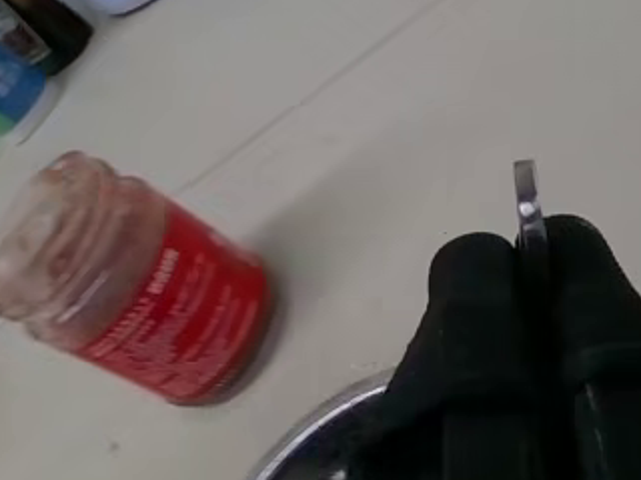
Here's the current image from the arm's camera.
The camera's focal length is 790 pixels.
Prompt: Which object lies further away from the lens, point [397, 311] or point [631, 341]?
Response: point [397, 311]

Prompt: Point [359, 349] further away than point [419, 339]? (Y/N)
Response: Y

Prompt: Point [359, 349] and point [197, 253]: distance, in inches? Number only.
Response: 2.6

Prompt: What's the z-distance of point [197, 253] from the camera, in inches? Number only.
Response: 10.6

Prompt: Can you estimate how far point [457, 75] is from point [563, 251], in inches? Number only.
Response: 8.3

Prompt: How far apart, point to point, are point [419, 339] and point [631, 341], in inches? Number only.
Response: 0.8

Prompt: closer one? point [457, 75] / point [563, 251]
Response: point [563, 251]

